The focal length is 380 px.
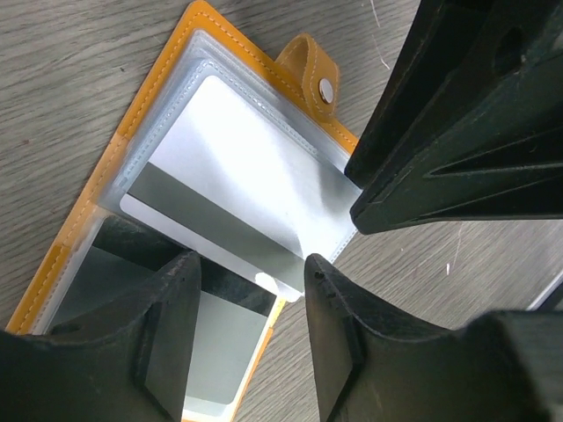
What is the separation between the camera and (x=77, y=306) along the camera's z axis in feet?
0.422

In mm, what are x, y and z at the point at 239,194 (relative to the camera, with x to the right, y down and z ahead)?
(-16, -6, 148)

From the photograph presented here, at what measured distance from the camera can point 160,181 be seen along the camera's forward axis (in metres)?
0.132

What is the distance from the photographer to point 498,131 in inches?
4.15

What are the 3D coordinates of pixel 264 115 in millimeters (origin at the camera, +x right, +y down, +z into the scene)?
(-7, -37, 147)

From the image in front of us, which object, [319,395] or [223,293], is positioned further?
[223,293]

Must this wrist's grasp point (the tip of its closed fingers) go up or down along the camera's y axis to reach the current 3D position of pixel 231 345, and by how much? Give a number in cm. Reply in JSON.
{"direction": "down", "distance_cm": 3.9}

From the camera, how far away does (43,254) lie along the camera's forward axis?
0.122 m

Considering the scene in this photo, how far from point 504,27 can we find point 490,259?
25.2 centimetres

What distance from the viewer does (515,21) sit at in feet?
0.260

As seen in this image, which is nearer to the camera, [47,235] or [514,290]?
[47,235]

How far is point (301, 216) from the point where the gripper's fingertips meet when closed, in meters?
0.031

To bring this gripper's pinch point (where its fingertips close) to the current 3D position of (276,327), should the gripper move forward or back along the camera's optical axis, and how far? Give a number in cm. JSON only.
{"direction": "forward", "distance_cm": 3.7}

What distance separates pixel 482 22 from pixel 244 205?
9.6 centimetres

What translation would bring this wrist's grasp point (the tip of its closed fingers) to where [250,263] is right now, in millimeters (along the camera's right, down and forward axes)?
(-1, 3, 8)

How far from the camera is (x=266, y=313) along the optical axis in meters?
0.168

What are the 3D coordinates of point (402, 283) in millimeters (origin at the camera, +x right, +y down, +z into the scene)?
(74, 45, 238)

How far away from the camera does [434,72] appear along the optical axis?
0.120m

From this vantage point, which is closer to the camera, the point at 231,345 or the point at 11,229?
the point at 11,229

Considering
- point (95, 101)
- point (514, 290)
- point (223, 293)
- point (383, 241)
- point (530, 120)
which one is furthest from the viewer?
point (514, 290)

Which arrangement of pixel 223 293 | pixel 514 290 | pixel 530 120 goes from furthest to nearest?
pixel 514 290 → pixel 223 293 → pixel 530 120

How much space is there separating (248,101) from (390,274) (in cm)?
14.0

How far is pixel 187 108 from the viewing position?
0.132 meters

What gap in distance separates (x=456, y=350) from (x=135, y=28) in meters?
0.135

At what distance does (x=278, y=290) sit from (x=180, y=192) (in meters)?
0.063

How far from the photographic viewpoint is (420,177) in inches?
4.68

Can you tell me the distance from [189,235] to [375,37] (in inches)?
5.35
